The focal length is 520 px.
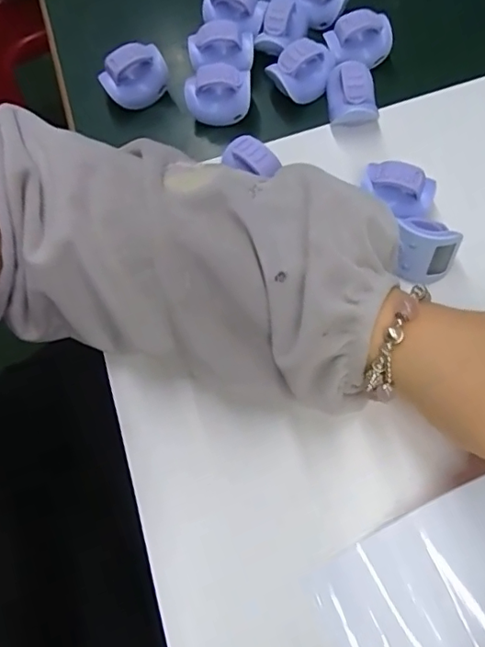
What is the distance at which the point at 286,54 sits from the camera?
316 millimetres

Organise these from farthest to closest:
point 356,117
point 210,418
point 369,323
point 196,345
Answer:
1. point 356,117
2. point 210,418
3. point 196,345
4. point 369,323

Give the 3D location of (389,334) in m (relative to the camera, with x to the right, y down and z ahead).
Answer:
(0.063, 0.005, 0.216)

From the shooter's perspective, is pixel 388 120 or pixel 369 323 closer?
pixel 369 323

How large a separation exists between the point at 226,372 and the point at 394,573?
123mm

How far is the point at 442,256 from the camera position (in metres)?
0.276

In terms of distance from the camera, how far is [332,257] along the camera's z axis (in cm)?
21.5

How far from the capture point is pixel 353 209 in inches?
8.96

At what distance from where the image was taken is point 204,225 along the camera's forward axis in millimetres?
228

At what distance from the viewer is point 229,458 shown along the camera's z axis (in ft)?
0.878

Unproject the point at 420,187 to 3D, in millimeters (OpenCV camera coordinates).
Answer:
(99, -75, 283)

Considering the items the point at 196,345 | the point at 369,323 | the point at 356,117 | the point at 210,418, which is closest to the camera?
the point at 369,323

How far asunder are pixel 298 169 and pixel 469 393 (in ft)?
0.451

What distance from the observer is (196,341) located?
242mm

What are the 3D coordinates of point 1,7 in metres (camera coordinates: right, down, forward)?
(-0.329, -0.437, 0.767)

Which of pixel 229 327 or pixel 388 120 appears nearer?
pixel 229 327

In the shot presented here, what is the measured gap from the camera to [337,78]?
0.322 m

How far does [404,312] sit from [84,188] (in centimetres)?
14.8

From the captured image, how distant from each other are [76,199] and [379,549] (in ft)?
0.689

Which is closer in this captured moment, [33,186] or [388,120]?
[33,186]

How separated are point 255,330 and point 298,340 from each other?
0.024 m

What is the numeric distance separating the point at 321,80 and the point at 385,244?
0.510ft

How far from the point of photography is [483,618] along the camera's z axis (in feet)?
0.738
